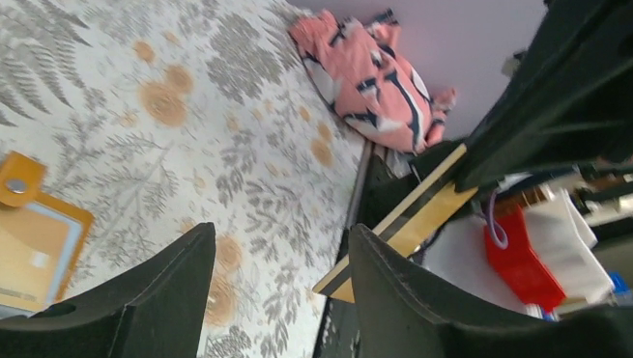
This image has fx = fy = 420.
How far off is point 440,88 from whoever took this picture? About 0.751 m
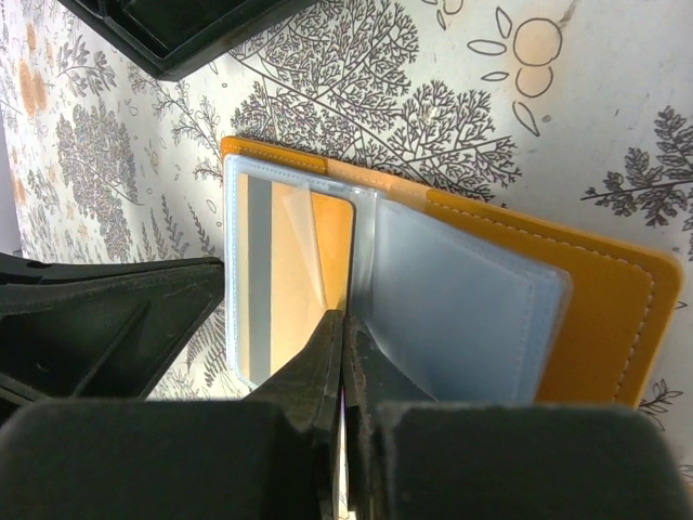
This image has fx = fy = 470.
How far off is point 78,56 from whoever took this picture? About 0.298 m
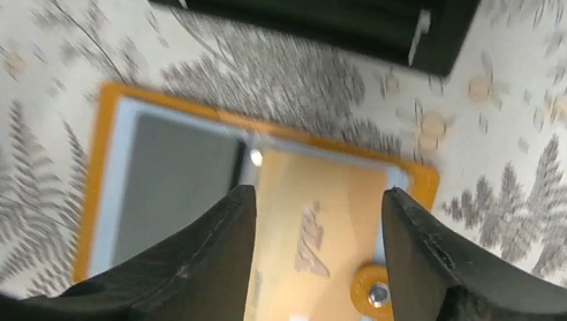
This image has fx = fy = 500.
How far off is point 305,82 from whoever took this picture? About 0.217 m
